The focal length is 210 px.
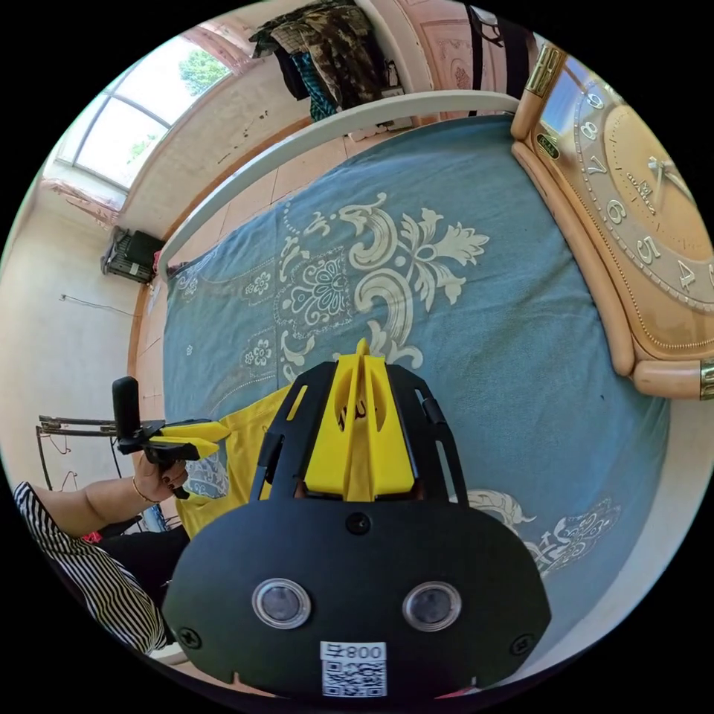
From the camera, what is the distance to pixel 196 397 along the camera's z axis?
35.4cm

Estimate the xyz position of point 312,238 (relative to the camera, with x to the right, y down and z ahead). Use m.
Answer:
(-0.072, -0.190, 0.281)

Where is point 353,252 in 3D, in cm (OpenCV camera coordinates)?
(-0.8, -14.7, 25.5)

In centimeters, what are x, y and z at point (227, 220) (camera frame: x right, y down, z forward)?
(-132.3, -141.6, 153.3)

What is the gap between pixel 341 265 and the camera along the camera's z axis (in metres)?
0.259

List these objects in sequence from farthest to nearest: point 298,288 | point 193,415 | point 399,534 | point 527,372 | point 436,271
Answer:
point 193,415 → point 298,288 → point 436,271 → point 527,372 → point 399,534

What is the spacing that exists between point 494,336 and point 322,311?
20.7 centimetres

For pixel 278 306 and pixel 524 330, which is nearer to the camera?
pixel 524 330

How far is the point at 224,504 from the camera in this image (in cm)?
29.4

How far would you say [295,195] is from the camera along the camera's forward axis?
11.99 inches

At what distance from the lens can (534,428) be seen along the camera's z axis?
164 millimetres

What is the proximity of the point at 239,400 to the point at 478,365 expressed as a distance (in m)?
0.344

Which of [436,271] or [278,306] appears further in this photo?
[278,306]

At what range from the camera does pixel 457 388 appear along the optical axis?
0.199 m

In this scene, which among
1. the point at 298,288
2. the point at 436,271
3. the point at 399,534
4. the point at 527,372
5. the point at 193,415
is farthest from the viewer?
the point at 193,415

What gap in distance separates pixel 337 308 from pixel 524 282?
0.226 metres

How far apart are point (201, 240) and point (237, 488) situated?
8.658 feet

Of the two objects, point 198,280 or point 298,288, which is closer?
point 298,288

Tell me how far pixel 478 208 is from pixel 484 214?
0.040ft

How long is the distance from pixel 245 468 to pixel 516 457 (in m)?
0.380

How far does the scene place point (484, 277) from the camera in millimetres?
194

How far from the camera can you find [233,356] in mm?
320

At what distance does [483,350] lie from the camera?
0.627 ft
